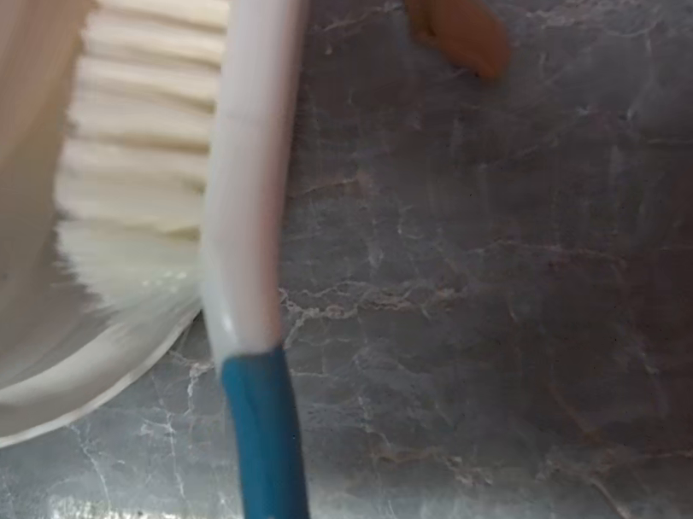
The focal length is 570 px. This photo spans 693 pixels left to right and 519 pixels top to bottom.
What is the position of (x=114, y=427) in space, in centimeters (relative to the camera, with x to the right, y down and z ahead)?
(-7.9, 5.3, 18.4)

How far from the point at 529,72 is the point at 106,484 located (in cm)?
18.5

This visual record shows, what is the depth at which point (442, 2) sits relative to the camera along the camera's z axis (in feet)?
0.64

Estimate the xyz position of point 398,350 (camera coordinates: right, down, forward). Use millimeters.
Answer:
(15, 27, 184)

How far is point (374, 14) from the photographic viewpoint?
7.65 inches

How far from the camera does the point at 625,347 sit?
0.18m

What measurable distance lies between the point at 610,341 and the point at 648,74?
0.247ft

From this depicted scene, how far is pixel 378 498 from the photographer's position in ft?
0.59

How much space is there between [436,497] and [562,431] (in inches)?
1.67

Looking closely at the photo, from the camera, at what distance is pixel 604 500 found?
0.582ft

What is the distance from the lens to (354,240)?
18.8 cm

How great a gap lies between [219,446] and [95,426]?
44mm

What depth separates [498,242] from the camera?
0.19 meters

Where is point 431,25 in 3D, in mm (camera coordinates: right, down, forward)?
(25, -68, 193)

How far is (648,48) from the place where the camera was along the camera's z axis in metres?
0.19

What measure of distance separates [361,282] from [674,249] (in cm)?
9.2

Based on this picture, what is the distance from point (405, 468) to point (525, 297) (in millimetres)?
62

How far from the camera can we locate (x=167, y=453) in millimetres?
183
